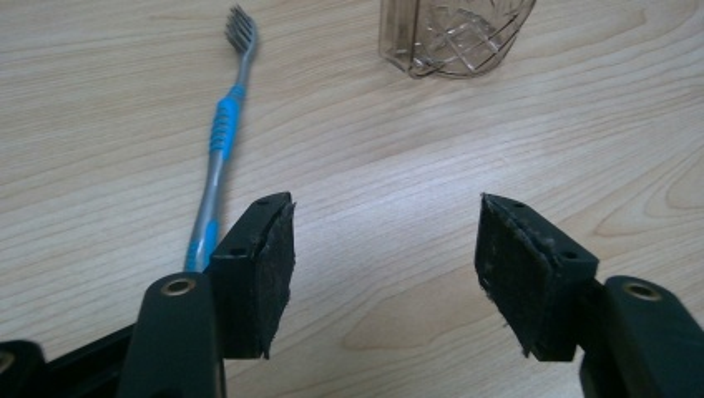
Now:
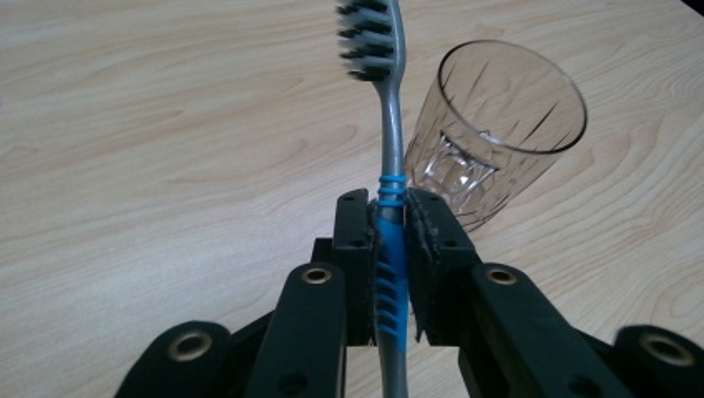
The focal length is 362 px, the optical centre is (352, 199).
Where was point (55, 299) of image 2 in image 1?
[25, 104]
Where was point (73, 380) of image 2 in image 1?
[30, 170]
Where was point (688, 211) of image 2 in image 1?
out of view
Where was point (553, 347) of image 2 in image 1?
on the gripper
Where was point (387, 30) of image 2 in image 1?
moved
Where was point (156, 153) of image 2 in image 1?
out of view
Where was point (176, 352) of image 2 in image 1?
on the gripper
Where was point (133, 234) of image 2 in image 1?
[110, 57]
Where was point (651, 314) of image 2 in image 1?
out of view
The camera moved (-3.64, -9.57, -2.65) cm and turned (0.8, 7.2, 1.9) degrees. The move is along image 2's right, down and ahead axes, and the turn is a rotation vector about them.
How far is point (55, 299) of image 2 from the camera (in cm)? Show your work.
Same point in image 1: (25, 104)
Lens distortion: small
Corrected for the turn = (25, 104) rotated by (-0.8, -7.2, -1.9) degrees = (-71, 110)
Shift in y = 110 - 299 = -189 px
Pixels from centre = 110 - 199 = -89 px
Depth = (focal length * move down - pixels from centre * move ahead) / shift = (362 * (-9.57) - (-89) * (-2.65)) / (-189) = (-3464.34 - 235.85) / (-189) = -3700.19 / (-189) = 19.6 cm
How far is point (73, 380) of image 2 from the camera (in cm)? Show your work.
Same point in image 1: (30, 170)
Lens distortion: small
Corrected for the turn = (30, 170) rotated by (-0.8, -7.2, -1.9) degrees = (-63, 184)
Shift in y = 184 - 380 = -196 px
Pixels from centre = 184 - 199 = -15 px
Depth = (focal length * move down - pixels from centre * move ahead) / shift = (362 * (-9.57) - (-15) * (-2.65)) / (-196) = (-3464.34 - 39.75) / (-196) = -3504.09 / (-196) = 17.9 cm
